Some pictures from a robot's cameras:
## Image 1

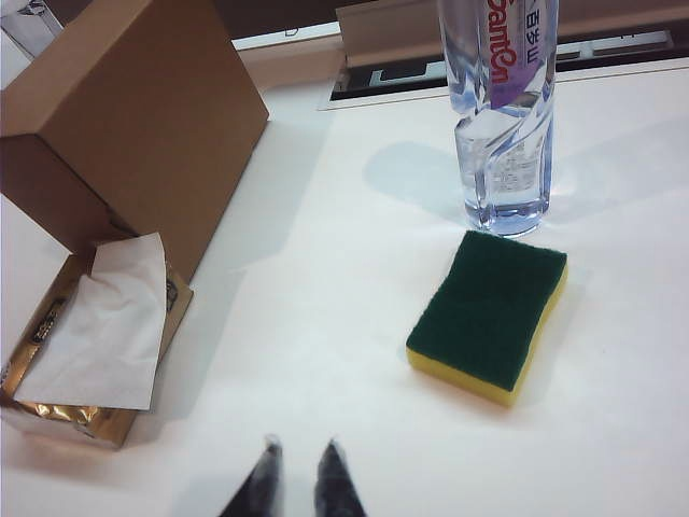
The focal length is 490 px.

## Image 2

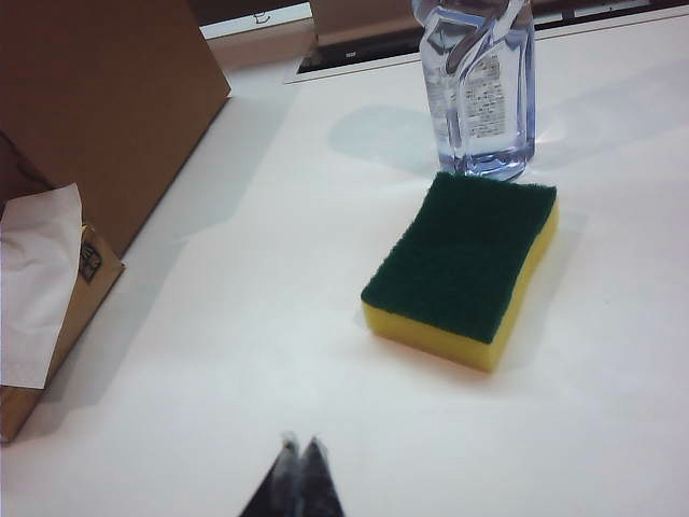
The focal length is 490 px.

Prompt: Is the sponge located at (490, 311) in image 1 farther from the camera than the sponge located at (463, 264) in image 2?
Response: yes

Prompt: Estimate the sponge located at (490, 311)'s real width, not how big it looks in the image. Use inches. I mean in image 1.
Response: about 3 inches

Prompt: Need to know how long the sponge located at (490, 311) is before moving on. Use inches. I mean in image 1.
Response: about 4 inches

